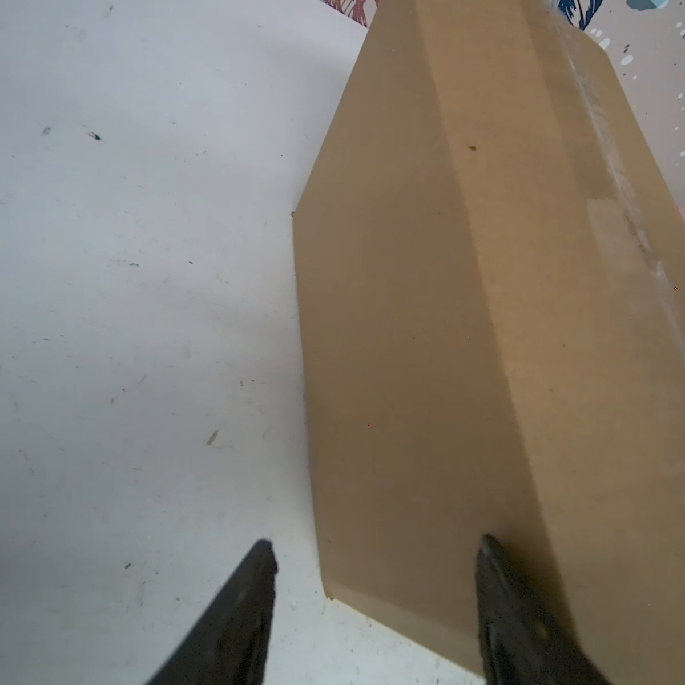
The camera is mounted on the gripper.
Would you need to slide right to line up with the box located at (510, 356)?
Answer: yes
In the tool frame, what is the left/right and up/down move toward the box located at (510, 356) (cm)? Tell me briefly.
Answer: Shift 3.5 cm right and 4.0 cm up.
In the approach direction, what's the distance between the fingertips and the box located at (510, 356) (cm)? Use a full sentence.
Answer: The approach-axis offset between the TCP and the box located at (510, 356) is 2.2 cm.
